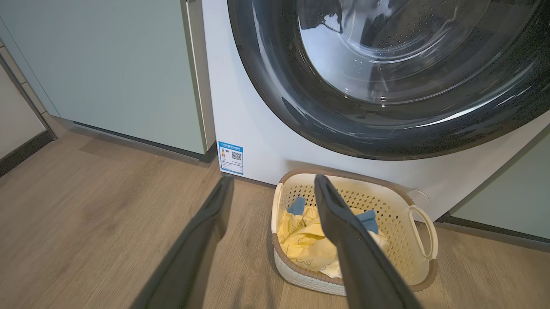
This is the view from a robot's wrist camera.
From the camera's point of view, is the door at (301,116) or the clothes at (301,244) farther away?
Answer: The clothes.
